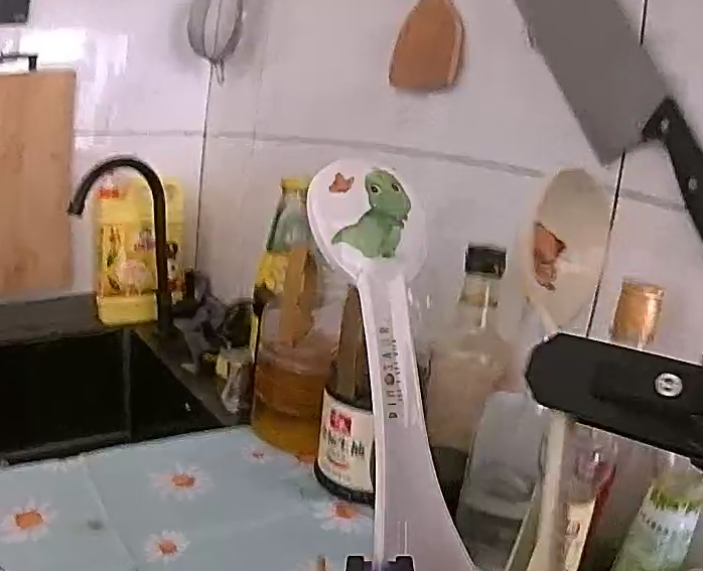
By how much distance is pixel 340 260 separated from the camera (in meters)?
0.163

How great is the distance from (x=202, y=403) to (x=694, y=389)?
673 millimetres

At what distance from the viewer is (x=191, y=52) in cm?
100.8

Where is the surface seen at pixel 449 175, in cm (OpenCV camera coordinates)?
(9.0, -10.5, 57.7)

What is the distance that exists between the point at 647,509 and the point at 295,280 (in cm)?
37.6

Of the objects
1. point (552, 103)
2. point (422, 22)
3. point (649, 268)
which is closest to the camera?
point (649, 268)

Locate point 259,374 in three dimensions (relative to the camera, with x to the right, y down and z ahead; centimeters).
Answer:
(-9.6, 9.1, 64.0)

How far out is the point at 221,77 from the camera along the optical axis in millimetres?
999

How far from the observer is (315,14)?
76.0 cm

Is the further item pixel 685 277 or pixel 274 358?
pixel 274 358

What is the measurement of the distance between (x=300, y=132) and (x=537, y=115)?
378 millimetres

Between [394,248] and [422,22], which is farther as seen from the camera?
[422,22]

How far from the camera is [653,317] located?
37.1 centimetres

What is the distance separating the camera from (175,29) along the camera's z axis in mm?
978

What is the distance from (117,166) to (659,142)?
679 mm

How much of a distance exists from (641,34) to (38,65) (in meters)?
0.853

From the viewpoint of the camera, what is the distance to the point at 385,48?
0.649m

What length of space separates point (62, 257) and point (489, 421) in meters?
0.781

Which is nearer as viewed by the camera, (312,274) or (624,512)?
(624,512)

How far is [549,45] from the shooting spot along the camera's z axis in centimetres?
46.4

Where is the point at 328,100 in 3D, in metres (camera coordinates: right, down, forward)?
(-0.029, -0.229, 0.742)

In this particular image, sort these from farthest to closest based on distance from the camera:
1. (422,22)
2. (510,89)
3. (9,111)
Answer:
(9,111)
(422,22)
(510,89)

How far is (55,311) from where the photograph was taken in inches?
37.30
